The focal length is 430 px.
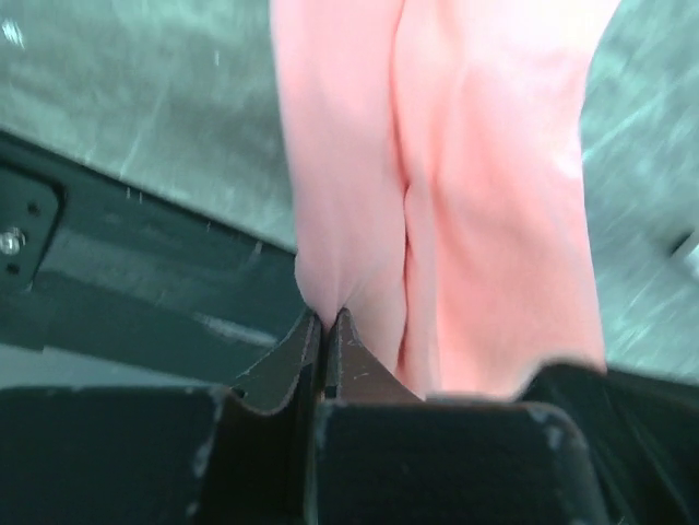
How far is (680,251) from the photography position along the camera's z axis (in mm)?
376

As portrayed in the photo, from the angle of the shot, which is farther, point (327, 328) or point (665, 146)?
point (665, 146)

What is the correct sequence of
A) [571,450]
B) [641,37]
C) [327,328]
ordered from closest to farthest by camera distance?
1. [571,450]
2. [327,328]
3. [641,37]

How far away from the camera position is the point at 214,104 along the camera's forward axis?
22.8 centimetres

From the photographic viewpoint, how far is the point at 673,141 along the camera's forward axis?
319mm

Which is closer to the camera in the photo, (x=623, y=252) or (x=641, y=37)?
(x=641, y=37)

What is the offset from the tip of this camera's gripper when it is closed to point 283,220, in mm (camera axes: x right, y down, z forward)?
(-35, -46, 123)

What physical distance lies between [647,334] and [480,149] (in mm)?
340

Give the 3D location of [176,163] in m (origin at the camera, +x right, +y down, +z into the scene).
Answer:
(-0.096, -0.057, 0.239)

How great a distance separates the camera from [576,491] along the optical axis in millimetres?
30

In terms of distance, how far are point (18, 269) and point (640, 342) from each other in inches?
21.24

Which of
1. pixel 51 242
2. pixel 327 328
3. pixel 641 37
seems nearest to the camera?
pixel 327 328

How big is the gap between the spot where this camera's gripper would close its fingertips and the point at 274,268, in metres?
0.145

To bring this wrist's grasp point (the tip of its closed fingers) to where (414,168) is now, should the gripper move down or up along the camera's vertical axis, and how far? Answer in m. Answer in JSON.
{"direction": "up", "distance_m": 0.070}

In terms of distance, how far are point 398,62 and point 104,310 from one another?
0.749 ft

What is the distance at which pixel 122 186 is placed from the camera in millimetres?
237

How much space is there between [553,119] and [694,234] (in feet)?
0.759

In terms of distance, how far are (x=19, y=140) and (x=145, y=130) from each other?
6.1 cm

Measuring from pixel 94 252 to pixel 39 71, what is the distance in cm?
9.7

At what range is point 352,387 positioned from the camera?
80mm

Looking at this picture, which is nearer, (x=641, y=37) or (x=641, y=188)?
(x=641, y=37)

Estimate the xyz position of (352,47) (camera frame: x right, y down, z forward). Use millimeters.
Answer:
(2, -111, 217)

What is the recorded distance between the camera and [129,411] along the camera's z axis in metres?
0.033

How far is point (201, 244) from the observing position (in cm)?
26.5

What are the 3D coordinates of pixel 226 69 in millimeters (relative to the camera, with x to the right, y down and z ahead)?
(-63, -102, 221)

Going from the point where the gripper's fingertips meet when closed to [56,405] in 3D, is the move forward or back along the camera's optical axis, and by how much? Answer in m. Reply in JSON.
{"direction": "back", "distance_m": 0.116}

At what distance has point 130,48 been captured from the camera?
206mm
